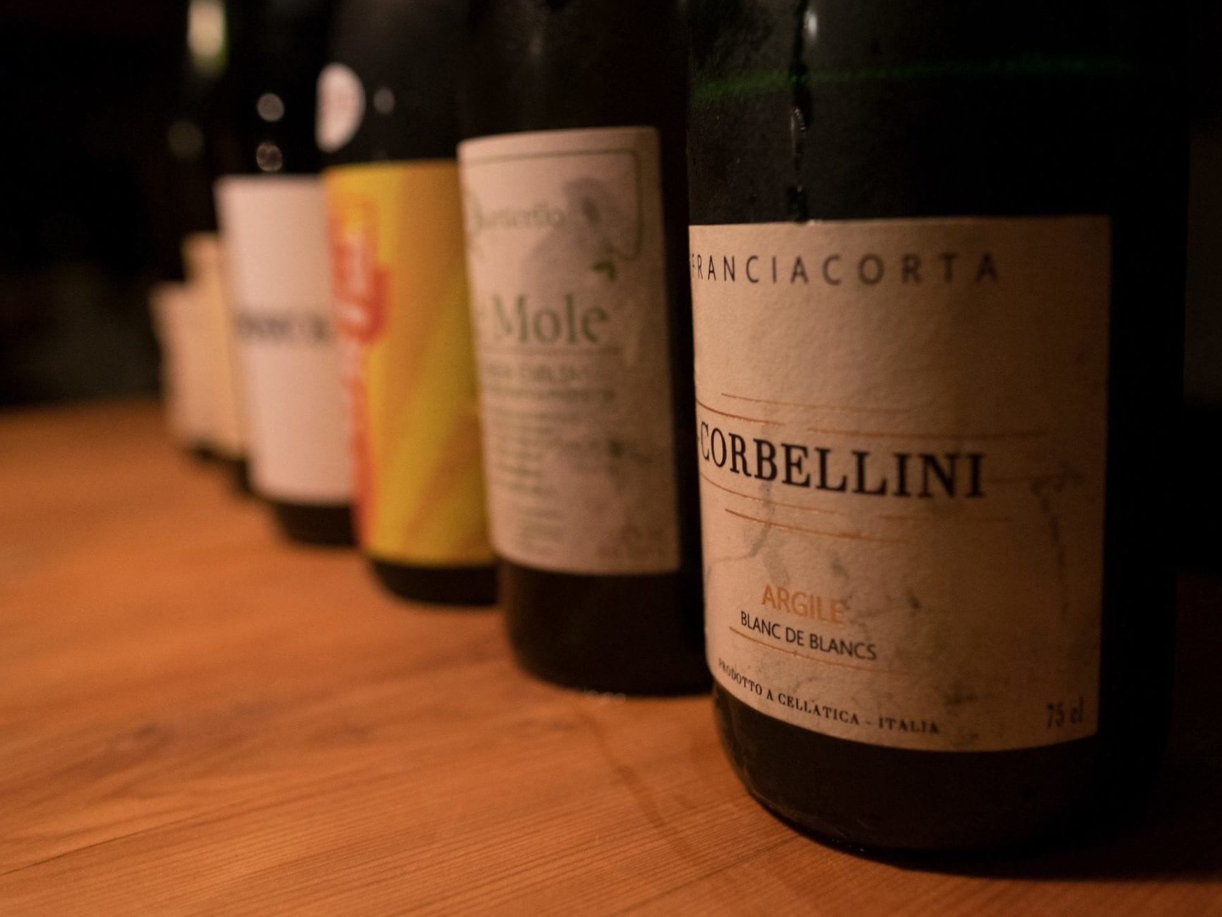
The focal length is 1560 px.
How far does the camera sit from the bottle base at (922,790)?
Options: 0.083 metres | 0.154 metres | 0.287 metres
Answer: 0.287 metres
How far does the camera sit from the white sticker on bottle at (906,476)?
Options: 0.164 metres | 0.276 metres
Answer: 0.276 metres
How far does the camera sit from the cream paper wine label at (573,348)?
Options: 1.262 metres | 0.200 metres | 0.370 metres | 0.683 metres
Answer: 0.370 metres
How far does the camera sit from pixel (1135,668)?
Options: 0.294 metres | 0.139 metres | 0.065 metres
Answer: 0.294 metres
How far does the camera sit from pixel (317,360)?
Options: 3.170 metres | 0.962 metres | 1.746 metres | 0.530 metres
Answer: 0.530 metres
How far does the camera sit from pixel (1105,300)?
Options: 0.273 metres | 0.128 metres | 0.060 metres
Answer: 0.273 metres
